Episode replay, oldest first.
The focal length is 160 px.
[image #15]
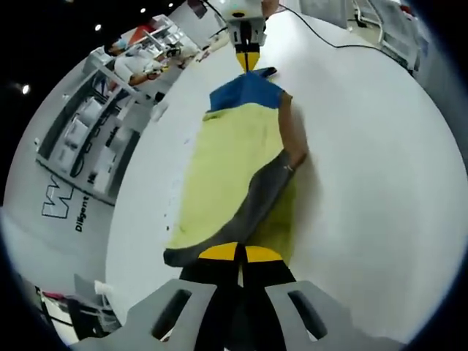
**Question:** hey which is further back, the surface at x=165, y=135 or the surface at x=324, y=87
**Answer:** the surface at x=165, y=135

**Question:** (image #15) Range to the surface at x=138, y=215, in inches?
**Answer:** 15.7 in

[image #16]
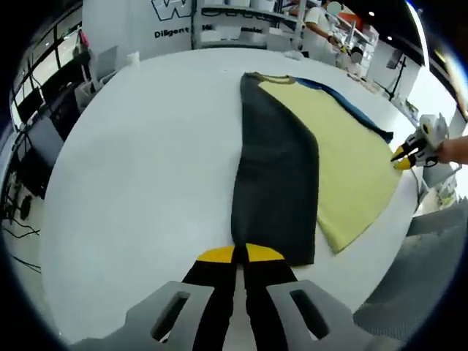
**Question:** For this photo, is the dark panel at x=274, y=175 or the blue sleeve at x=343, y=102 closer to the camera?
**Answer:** the dark panel

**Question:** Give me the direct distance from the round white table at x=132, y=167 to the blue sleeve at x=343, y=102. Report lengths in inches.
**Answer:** 20.7 in

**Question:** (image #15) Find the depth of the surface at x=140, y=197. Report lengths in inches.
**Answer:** 17.3 in

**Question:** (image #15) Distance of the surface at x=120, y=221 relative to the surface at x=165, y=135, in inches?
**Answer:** 15.6 in

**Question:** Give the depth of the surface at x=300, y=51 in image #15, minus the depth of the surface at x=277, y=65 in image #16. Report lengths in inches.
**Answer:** -8.3 in

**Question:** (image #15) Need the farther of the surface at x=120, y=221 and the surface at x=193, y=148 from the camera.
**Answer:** the surface at x=120, y=221

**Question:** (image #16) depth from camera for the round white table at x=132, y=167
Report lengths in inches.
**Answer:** 6.8 in

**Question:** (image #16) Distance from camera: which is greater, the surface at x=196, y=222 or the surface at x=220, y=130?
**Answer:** the surface at x=220, y=130

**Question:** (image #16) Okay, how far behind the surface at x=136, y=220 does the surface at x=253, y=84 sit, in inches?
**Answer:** 6.9 in

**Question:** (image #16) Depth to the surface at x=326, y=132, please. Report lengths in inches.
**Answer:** 9.9 in

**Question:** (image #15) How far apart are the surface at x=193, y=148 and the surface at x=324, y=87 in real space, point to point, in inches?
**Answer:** 12.6 in

